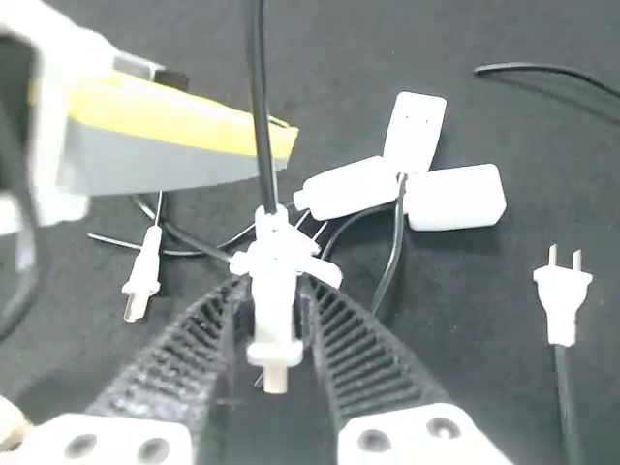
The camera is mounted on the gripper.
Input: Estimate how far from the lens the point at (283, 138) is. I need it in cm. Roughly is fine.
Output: 13 centimetres.
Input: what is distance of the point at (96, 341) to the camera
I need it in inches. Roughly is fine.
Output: Approximately 10 inches.
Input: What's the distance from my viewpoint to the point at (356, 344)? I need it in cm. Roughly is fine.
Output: Estimated at 10 centimetres.
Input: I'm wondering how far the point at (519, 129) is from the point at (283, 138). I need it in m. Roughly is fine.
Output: About 0.20 metres, straight-line.
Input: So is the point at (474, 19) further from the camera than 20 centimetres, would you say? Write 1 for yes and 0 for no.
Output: 1
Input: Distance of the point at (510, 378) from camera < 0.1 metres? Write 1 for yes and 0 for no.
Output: 0
